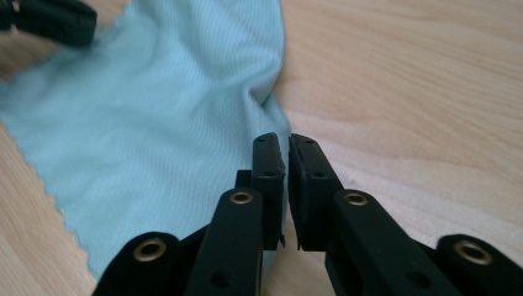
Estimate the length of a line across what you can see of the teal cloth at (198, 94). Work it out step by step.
Actual size: about 17.1 cm
Opposite edges: (45, 186), (282, 45)
Size in the image = sqrt((282 - 45)^2 + (186 - 45)^2) = 276 px
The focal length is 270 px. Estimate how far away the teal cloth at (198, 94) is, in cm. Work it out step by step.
Distance from the camera = focal length * actual size / size in the image = 270 * 17.1 / 276 = 16.7 cm
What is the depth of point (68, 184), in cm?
15.2
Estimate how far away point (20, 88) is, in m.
0.192
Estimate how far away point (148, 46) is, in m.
0.197
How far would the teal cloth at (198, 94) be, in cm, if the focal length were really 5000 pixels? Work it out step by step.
Distance from the camera = focal length * actual size / size in the image = 5000 * 17.1 / 276 = 309.8 cm
